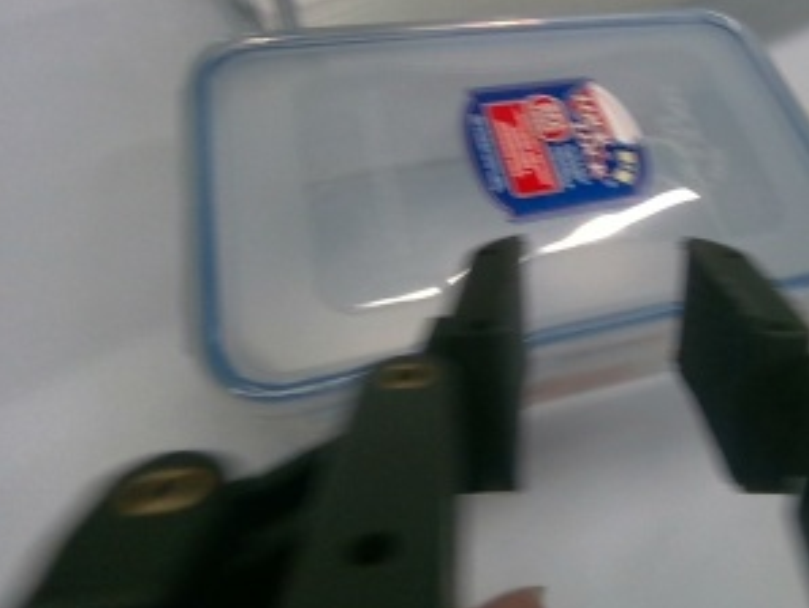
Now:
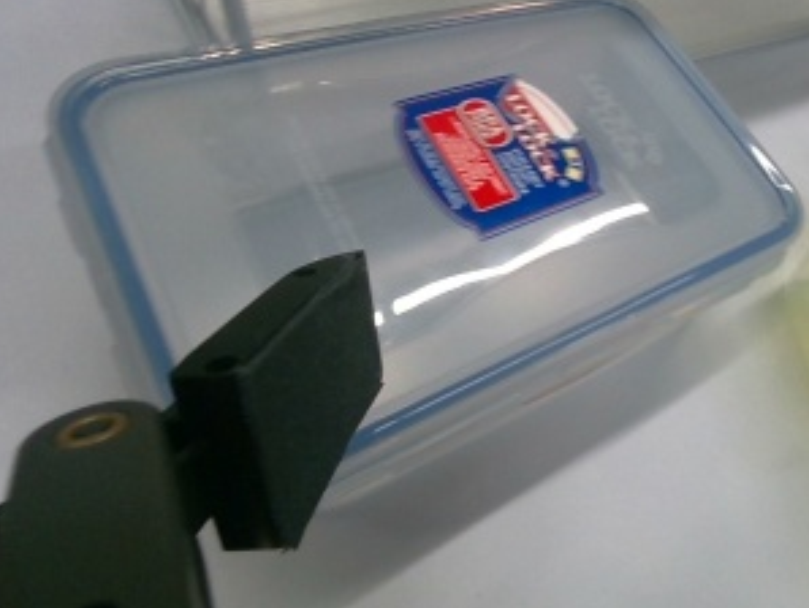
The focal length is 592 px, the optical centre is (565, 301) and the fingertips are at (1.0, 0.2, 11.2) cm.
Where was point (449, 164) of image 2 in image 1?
[500, 150]
